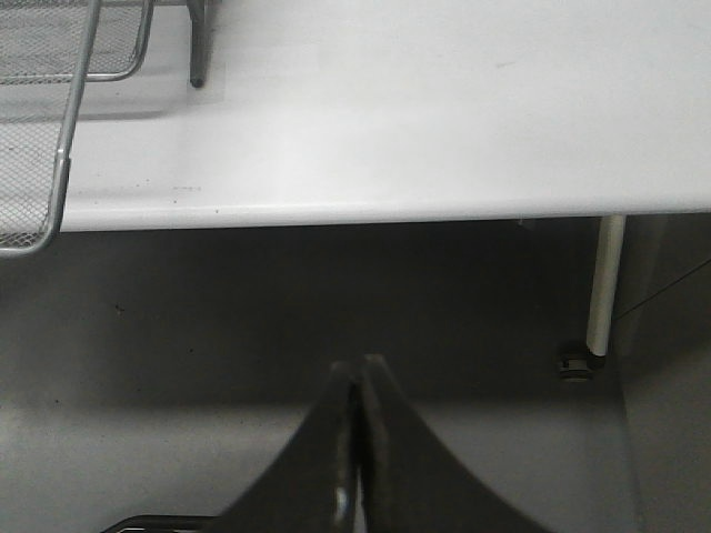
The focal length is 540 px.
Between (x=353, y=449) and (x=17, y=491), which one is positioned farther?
(x=17, y=491)

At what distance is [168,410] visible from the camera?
1.110 meters

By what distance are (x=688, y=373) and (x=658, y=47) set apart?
57.6cm

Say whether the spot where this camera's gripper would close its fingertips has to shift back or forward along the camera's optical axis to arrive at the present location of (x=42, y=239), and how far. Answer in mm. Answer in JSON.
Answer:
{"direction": "forward", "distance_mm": 171}

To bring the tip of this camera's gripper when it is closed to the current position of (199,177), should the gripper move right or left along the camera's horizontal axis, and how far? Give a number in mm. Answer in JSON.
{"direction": "left", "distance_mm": 126}

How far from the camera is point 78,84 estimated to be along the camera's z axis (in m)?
0.308

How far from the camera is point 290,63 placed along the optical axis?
18.31 inches

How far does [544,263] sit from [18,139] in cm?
103.6

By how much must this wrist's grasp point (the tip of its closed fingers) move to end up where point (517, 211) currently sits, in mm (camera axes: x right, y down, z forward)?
(117, -64, 289)

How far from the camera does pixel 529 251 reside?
1222mm

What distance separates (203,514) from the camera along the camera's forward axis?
1026mm

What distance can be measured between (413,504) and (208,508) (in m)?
1.104

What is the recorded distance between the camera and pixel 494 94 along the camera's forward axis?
44.2cm

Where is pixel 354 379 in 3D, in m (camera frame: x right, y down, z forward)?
(-0.001, 0.024, 0.103)

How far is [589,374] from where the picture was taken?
3.670 feet

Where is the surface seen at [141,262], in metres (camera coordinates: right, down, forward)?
(-0.491, 0.018, 1.232)

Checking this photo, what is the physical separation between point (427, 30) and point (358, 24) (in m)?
0.060

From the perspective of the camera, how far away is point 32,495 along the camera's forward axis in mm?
1045

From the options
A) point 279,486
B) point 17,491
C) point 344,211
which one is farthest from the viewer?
point 17,491

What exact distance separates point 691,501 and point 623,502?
8.95 inches

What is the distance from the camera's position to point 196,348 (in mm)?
1159

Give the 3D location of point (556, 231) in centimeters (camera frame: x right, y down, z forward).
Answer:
(44.4, -5.2, 123.6)

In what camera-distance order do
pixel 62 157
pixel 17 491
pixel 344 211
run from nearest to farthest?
1. pixel 62 157
2. pixel 344 211
3. pixel 17 491

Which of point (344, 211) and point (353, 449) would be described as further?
point (344, 211)

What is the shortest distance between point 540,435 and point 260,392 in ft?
1.854

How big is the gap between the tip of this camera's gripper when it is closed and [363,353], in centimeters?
104.3

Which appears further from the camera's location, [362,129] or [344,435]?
[362,129]
